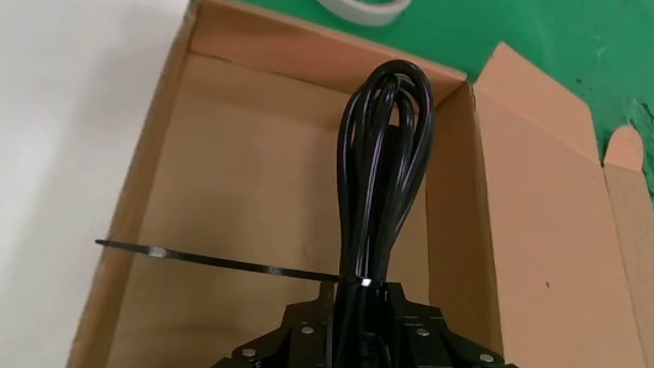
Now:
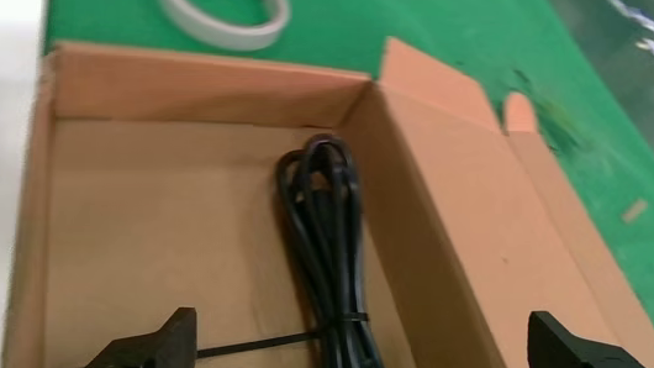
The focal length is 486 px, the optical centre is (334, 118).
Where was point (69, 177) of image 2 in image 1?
[189, 102]
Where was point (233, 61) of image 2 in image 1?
[342, 36]
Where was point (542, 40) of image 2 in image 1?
out of view
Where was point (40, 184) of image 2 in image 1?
[166, 103]
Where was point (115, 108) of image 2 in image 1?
[237, 53]
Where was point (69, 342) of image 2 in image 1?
[159, 228]
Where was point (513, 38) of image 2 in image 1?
[652, 68]
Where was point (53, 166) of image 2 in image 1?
[180, 90]
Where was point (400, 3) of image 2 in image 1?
[532, 6]
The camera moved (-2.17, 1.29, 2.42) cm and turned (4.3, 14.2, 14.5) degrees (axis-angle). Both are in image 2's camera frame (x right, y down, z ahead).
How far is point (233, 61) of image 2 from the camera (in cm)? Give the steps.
Same point in image 1: (342, 36)
Lens distortion: small
Without the rotation = (342, 36) rotated by (-4.3, -14.2, -14.5) degrees = (204, 87)
Disparity in x = 204 - 233 = -29 px
Pixels from centre = 204 - 334 = -130 px
Depth = (focal length × move right - pixels from centre × move ahead) / disparity = (486 × (-2.17) - (-130) × 2.42) / (-29) = (-1054.62 - (-314.6)) / (-29) = -740.02 / (-29) = 25.5 cm
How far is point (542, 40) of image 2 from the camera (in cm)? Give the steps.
Same point in image 1: out of view, so can't triangulate
Estimated depth ≈ 59.1 cm
